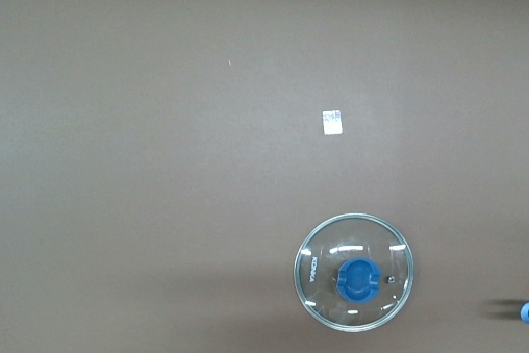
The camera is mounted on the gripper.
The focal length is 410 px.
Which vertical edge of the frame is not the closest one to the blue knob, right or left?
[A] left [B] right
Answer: [A]
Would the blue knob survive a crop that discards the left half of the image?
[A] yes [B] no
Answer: [A]
